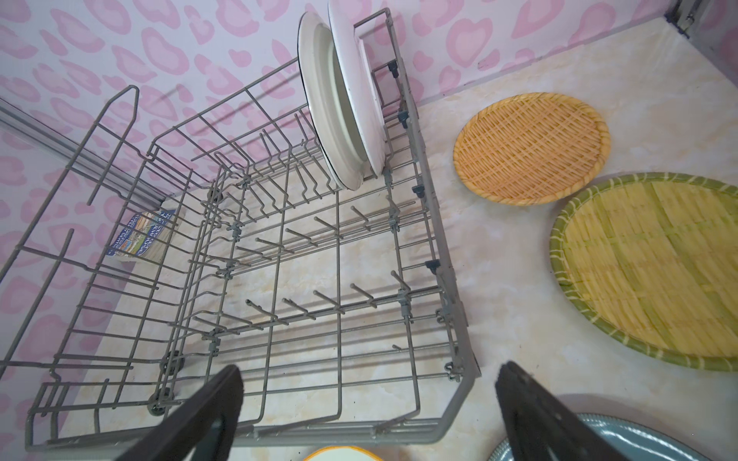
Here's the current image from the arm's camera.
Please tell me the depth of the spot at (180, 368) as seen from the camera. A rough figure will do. 17 inches.
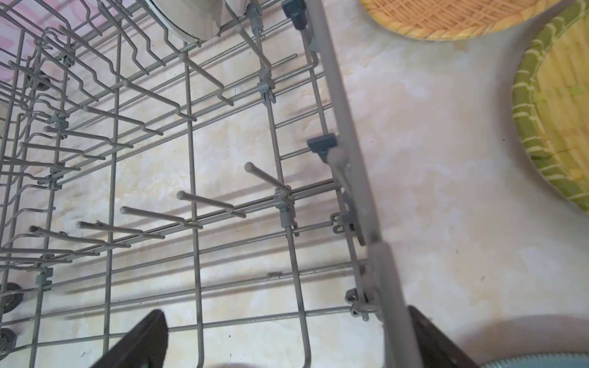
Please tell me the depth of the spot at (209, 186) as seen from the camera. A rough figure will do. 10 inches.
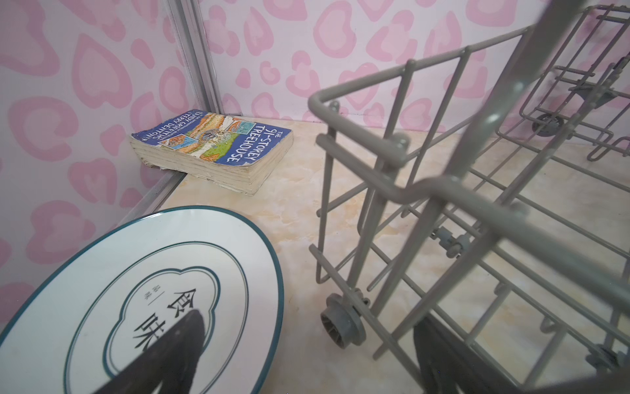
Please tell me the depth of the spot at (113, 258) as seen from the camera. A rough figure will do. 8 inches.
